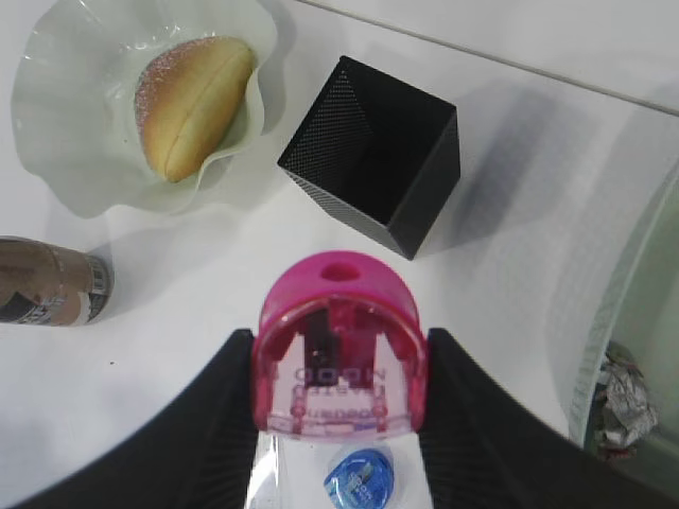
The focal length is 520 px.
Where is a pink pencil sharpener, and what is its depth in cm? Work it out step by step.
Position in the image: (341, 347)
Opposite edges: (339, 251), (339, 440)
Size in the image = 440 − 251 = 189 px
Physical size ≈ 4.0 cm
Depth = focal length × physical size / size in the image = 520 × 4.0 / 189 = 11.0 cm
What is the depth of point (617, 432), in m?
0.280
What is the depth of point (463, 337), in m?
0.343
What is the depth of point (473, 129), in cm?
37.3
